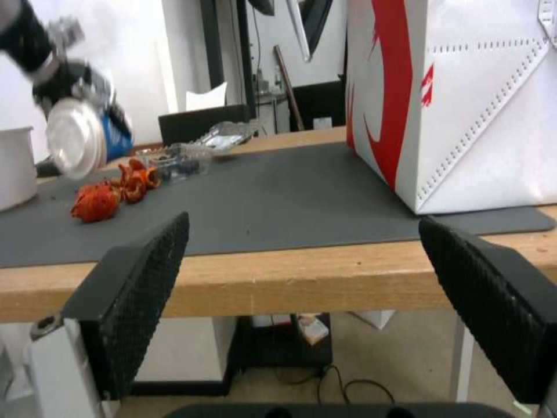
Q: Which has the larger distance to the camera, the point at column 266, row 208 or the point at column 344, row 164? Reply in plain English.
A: The point at column 344, row 164, by depth.
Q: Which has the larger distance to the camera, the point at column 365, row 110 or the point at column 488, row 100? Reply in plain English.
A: The point at column 365, row 110, by depth.
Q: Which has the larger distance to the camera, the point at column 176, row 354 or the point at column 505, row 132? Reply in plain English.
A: The point at column 176, row 354, by depth.
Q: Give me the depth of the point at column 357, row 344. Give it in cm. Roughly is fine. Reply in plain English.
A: Maybe 129 centimeters.
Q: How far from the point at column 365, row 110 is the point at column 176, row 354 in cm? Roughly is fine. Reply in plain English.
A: Roughly 118 centimeters in a straight line.
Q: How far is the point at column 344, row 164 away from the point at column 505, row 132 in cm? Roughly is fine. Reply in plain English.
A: I get 22 centimeters.
